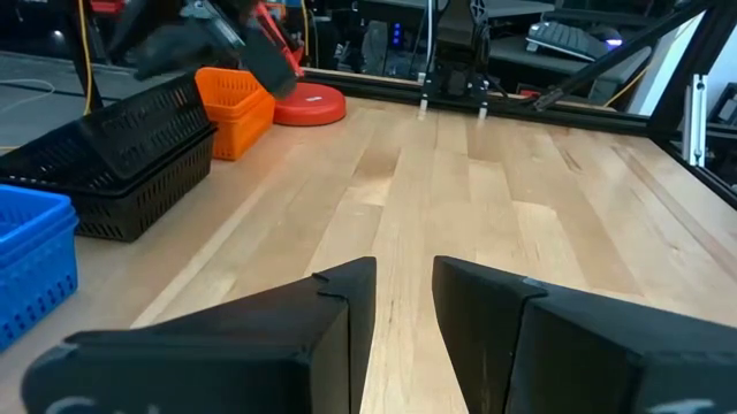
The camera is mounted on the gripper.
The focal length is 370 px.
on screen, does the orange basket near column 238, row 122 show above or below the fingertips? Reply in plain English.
In the image, the orange basket near column 238, row 122 is above the fingertips.
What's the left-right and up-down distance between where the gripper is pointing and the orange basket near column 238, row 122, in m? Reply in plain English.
0.168 m left and 0.004 m up to line up with the orange basket near column 238, row 122.
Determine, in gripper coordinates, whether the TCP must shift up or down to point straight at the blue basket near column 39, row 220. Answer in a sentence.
For pointing at the blue basket near column 39, row 220, the required vertical shift in gripper coordinates is down.
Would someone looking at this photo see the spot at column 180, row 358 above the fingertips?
No.
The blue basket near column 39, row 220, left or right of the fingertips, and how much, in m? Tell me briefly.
Maybe 0.210 m left.
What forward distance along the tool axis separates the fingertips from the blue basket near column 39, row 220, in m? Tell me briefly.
Approximately 0.109 m.
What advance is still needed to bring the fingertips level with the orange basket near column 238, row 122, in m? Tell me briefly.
Approx. 0.349 m.
